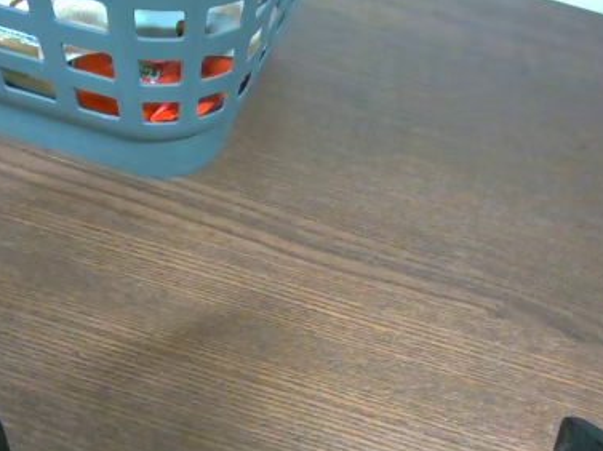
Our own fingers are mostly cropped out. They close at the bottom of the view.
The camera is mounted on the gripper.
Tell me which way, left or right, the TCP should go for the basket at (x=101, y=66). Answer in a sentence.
To bring the tool in line with the basket at (x=101, y=66), nudge it left.
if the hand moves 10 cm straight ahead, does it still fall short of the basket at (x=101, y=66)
Yes
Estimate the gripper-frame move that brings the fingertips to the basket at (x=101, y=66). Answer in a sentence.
Using the gripper's own axes, the move from the fingertips to the basket at (x=101, y=66) is 8.3 cm left, 5.2 cm up and 17.1 cm forward.
